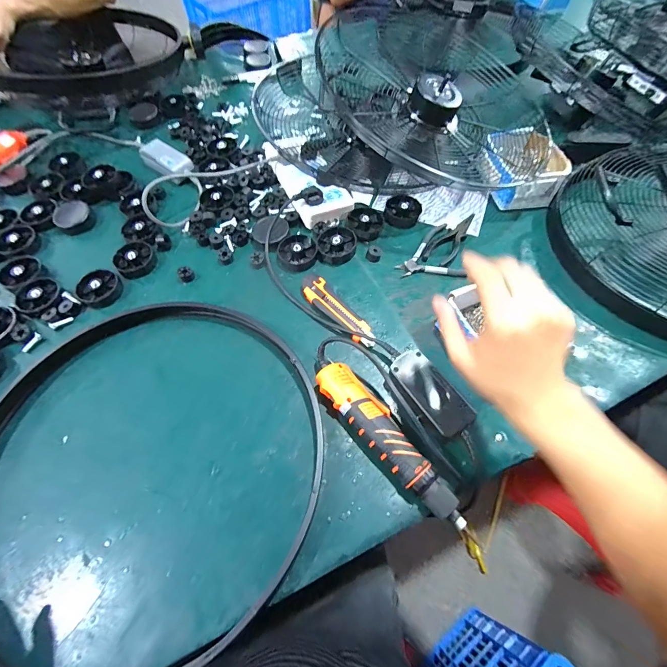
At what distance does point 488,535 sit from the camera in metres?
1.010

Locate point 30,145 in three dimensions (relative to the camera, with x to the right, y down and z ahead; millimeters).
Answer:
(-627, -390, 703)

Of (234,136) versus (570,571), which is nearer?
(234,136)

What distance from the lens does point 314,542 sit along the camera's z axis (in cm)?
39.0

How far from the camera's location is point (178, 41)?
2.497ft

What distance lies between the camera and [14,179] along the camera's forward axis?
2.253 ft

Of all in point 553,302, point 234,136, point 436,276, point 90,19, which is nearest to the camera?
point 553,302

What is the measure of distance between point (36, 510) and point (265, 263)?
44.9cm

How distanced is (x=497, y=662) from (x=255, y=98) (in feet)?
4.213

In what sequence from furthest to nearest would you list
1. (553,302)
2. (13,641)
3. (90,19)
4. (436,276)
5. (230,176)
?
(90,19) → (230,176) → (436,276) → (13,641) → (553,302)

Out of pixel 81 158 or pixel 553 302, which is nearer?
pixel 553 302

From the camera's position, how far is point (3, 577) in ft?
1.224

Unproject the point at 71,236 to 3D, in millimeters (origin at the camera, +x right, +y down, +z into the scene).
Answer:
(-481, -177, 623)

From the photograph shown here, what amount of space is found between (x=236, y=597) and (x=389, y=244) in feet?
1.769

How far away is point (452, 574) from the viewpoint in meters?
0.961

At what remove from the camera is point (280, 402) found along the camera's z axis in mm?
474

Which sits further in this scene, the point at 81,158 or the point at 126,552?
the point at 81,158

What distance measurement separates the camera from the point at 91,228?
0.632 metres

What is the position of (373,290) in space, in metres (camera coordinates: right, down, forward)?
(0.065, -0.071, 0.563)

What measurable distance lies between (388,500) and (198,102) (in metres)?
0.920

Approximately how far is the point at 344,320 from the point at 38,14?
964 mm

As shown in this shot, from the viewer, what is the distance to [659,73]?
0.704 m

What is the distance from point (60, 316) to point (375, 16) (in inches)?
47.48
